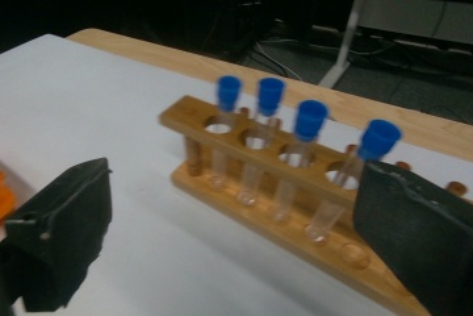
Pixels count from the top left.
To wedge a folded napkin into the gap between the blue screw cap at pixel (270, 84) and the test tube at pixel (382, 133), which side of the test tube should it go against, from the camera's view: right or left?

Left.

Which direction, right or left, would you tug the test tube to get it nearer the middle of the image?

Left.

